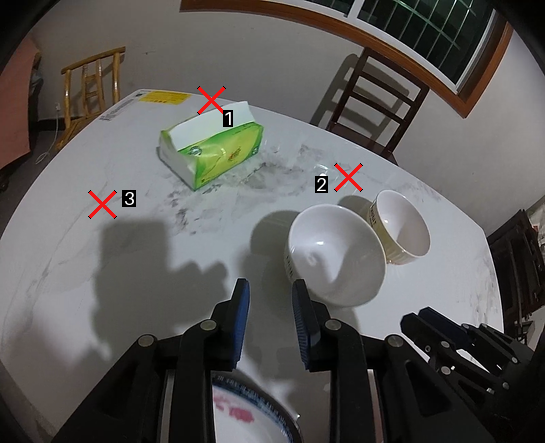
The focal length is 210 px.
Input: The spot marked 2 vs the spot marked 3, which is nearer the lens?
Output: the spot marked 3
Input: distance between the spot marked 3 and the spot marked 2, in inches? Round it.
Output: around 16 in
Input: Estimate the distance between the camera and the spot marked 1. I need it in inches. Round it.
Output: around 17 in
